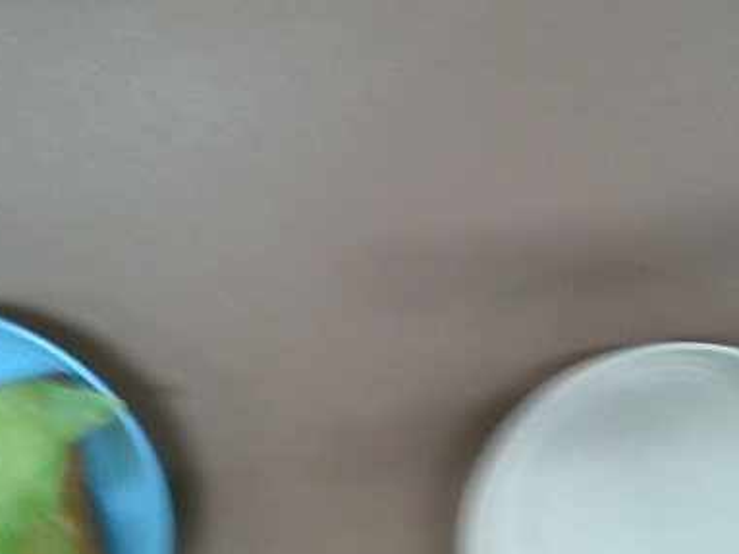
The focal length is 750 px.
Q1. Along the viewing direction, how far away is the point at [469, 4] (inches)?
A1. The camera is 12.8 inches from the point at [469, 4].

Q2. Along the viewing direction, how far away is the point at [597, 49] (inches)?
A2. The camera is 12.8 inches from the point at [597, 49].

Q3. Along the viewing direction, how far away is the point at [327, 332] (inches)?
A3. The camera is 13.7 inches from the point at [327, 332].

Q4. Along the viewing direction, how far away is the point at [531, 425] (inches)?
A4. The camera is 13.4 inches from the point at [531, 425].

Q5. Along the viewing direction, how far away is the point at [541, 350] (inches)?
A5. The camera is 13.5 inches from the point at [541, 350].

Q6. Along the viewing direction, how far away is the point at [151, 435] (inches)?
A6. The camera is 14.2 inches from the point at [151, 435].

